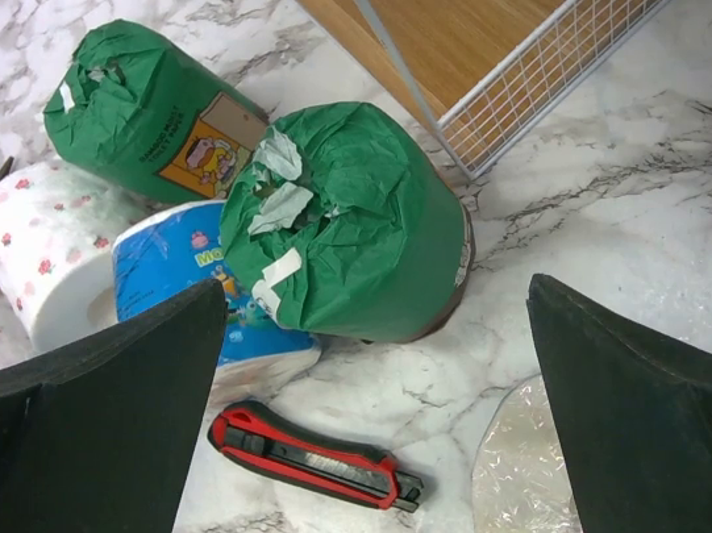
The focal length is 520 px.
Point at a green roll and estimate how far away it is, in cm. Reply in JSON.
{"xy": [346, 225], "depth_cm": 22.3}
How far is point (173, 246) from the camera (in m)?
0.29
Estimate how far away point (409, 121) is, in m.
0.37
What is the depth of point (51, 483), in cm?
7.4
